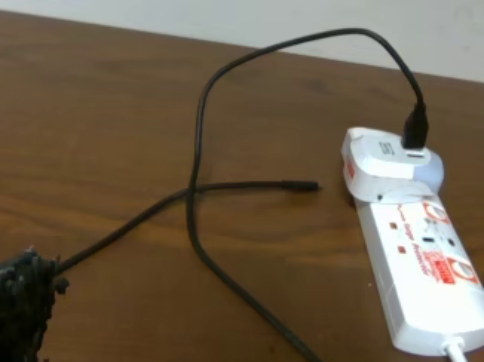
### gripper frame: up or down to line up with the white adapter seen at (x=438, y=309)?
Move down.

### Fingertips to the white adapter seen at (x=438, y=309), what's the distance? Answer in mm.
It measures 215 millimeters.

